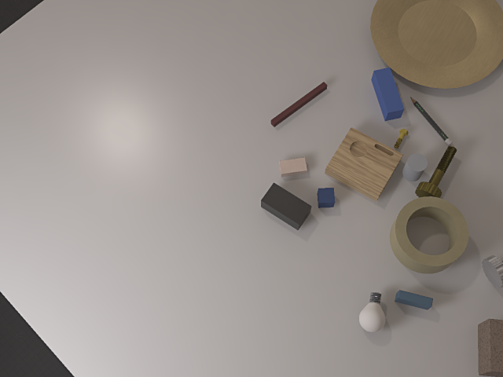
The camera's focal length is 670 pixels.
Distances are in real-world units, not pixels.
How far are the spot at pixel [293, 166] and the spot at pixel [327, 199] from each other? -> 80 mm
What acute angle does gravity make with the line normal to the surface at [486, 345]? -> 88°
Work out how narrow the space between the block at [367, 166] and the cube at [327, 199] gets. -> 23 mm
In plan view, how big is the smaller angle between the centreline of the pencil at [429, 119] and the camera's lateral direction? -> 56°
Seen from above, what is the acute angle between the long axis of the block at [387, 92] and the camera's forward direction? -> 9°
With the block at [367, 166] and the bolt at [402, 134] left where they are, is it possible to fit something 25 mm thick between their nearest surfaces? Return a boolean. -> false
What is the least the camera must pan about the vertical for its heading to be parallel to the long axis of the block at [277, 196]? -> 52°
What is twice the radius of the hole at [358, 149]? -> 28 mm
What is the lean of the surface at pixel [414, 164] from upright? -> 89°
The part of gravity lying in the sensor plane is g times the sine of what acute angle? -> 21°
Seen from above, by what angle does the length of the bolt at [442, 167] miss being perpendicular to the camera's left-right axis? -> 34°
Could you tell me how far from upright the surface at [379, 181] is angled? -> 90°
